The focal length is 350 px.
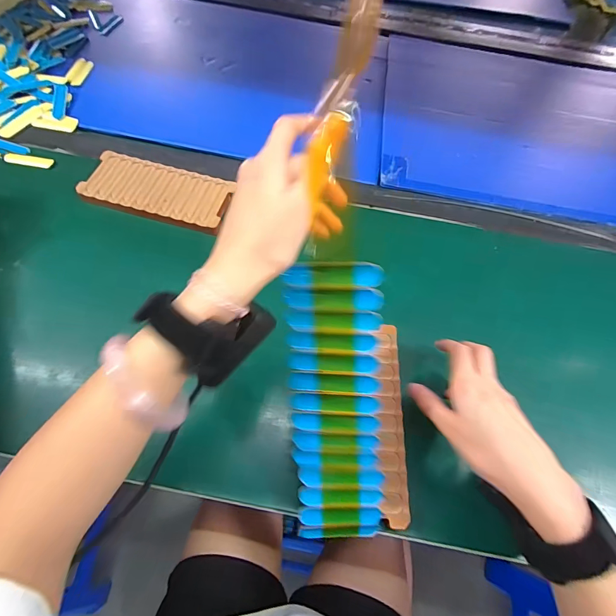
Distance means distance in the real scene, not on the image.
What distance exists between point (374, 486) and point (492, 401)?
109 millimetres

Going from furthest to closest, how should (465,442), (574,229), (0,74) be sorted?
(0,74)
(574,229)
(465,442)

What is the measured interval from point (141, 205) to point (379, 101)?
15.44 inches

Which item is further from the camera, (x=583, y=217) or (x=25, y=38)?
(x=25, y=38)

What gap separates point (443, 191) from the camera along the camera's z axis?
464mm

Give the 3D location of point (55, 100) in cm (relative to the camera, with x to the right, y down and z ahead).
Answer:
(-35.2, -29.0, 48.8)

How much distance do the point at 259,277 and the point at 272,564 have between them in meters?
0.470

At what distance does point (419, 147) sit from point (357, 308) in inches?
14.99

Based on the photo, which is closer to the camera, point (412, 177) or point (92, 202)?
point (92, 202)

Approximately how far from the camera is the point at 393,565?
512mm

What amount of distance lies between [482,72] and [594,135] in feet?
0.705

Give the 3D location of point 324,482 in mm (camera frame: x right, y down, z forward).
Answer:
(13, 136, 272)

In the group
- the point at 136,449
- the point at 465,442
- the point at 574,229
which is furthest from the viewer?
the point at 574,229

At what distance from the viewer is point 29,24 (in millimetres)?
561

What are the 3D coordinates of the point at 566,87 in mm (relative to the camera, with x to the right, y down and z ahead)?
(463, -395, 627)

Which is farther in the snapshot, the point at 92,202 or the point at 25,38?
the point at 25,38

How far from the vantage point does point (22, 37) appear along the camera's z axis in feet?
1.785

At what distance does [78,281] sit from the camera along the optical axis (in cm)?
40.9

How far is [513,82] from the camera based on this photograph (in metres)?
0.619

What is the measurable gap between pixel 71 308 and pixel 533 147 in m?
0.681

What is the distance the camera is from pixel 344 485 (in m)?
0.271

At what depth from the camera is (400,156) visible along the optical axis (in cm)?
48.5

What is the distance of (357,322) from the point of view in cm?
22.7
